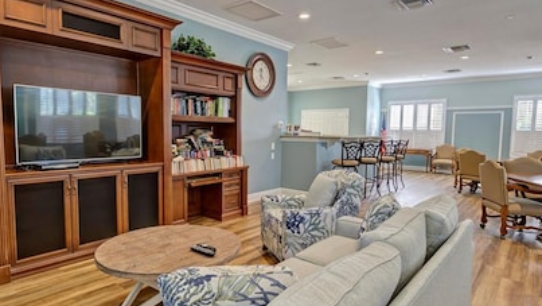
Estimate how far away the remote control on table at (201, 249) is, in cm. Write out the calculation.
Endpoints: (191, 245), (216, 254)
Physical size ≈ 16.9 cm
Size in pixels = sqrt((216 - 191)^2 + (254 - 245)^2) = 27 px
Focal length ≈ 350 px
Distance from the camera = focal length * physical size / size in pixels = 350 * 16.9 / 27 = 219.1 cm
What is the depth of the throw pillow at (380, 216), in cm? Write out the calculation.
Endpoints: (360, 232), (399, 203)
Physical size ≈ 31.7 cm
Size in pixels = sqrt((399 - 360)^2 + (232 - 203)^2) = 49 px
Distance from the camera = focal length * physical size / size in pixels = 350 * 31.7 / 49 = 226.4 cm
